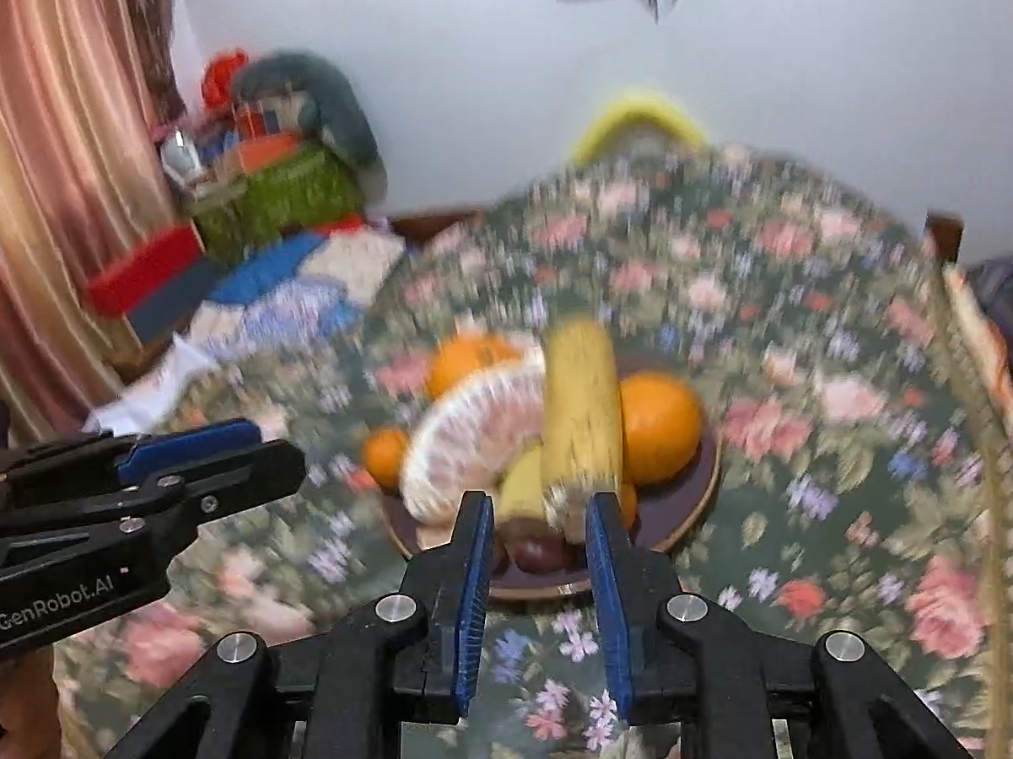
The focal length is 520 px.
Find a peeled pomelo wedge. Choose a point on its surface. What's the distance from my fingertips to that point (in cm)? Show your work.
Where the fingertips would meet: pixel (538, 527), depth ≈ 12.9 cm
Peeled pomelo wedge: pixel (486, 420), depth ≈ 26.9 cm
Forward = object depth - fingertip depth = 26.9 - 12.9 = 14.0 cm
Right of the fingertips ≈ -2.6 cm
Down from the fingertips ≈ -1.8 cm
Distance = √(forward² + right² + down²) = √(14.0² + (-2.6)² + (-1.8)²) = 14.4 cm
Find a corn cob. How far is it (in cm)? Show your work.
Position in the image: (584, 431)
Edges: (543, 429), (621, 431)
Apparent size = √((621 - 543)² + (431 - 429)²) = 78 px
Real size ≈ 3.3 cm
Distance from the camera = focal length × real size / apparent size = 520 × 3.3 / 78 = 22.0 cm
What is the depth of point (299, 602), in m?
0.25
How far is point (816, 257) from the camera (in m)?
0.44
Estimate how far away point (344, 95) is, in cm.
139.7
